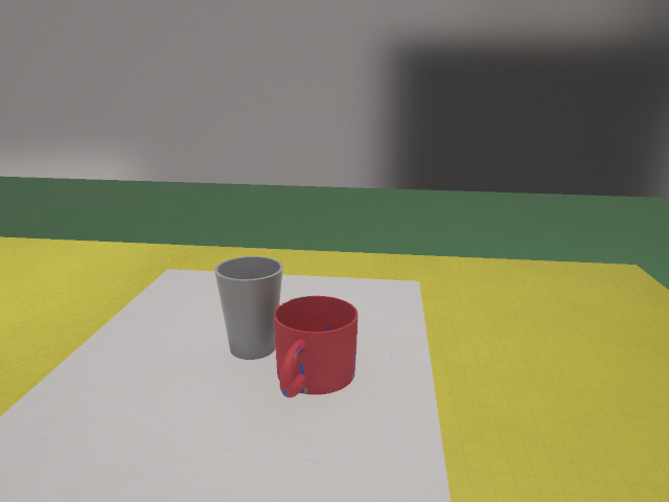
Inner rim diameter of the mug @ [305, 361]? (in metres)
0.07
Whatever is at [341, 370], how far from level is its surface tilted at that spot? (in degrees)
88
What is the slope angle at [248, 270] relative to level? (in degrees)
83
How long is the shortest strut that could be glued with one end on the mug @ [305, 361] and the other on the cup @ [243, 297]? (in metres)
0.01
